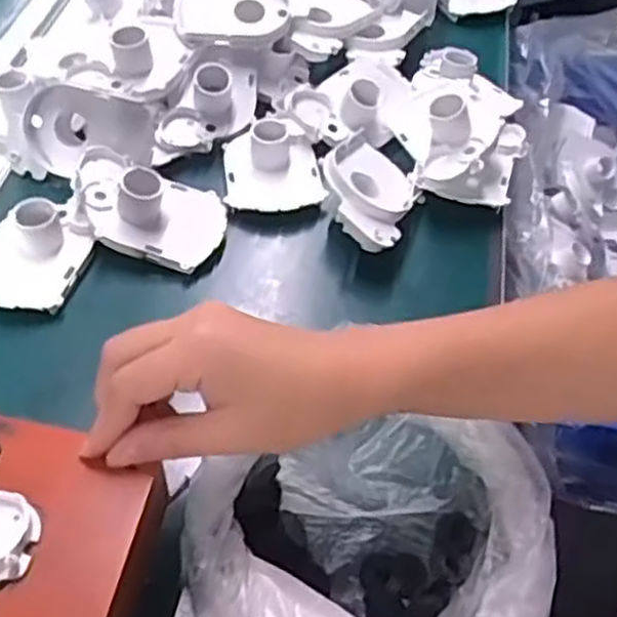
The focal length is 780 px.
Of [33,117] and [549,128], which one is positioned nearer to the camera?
[33,117]

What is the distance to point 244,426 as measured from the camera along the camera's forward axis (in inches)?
12.71

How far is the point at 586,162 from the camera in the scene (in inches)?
34.73

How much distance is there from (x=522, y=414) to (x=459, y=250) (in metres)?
0.169

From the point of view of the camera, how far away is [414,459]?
1.371 ft

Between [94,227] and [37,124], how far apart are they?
105mm

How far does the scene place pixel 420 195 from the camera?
0.535 m

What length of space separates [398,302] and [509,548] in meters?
0.184

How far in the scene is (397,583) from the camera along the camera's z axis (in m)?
0.379

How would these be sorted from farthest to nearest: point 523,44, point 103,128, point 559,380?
point 523,44 > point 103,128 > point 559,380

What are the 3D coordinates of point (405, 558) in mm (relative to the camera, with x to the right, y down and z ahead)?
(48, 123, 386)

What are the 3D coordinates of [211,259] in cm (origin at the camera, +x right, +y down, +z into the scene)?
(-6.3, -3.2, 50.9)

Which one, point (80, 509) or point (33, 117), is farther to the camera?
point (33, 117)

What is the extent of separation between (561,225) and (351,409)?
54.2 cm

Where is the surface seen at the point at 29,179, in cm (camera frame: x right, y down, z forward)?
(-19.3, -8.9, 54.0)

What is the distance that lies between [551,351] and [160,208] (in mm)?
264

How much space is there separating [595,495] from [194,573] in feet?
1.423

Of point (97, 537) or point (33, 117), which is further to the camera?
point (33, 117)

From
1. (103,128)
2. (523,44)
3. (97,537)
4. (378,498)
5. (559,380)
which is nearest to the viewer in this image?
(97,537)

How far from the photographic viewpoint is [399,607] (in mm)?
372

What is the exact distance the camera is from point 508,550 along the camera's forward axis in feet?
1.221

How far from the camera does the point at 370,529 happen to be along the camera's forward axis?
1.302 feet

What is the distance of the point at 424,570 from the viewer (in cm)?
38.2
